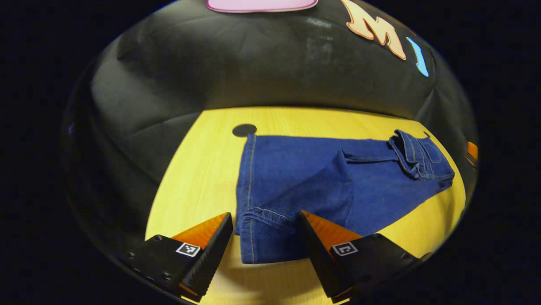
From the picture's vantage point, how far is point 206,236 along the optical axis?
0.277 feet

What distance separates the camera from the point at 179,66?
232 millimetres

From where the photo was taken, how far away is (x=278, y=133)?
0.300 metres

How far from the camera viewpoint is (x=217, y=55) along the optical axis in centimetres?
23.9

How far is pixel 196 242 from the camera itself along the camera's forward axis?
0.236 feet

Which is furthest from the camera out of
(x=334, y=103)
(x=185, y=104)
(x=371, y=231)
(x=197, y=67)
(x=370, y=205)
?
(x=334, y=103)

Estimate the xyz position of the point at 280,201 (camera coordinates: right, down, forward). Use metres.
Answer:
(0.012, 0.066, 0.158)

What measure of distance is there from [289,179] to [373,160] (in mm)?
176

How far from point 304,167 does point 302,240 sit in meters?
0.122

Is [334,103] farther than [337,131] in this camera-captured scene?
Yes

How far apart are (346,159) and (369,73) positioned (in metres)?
0.356

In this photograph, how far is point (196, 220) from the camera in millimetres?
139

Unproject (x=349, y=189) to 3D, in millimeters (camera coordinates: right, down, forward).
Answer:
(112, 57, 170)

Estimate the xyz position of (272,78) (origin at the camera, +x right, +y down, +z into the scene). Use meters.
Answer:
(0.006, -0.212, 0.314)

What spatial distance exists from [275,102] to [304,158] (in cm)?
23.4

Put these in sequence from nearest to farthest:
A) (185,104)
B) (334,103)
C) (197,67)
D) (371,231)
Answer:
(371,231)
(197,67)
(185,104)
(334,103)

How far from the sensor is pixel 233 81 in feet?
1.009

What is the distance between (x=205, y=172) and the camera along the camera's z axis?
207 millimetres

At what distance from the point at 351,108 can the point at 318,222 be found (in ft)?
1.492

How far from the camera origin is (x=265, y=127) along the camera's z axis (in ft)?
1.052

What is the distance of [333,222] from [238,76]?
0.380m

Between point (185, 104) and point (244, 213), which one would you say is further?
point (185, 104)

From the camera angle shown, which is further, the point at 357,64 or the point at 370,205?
the point at 357,64
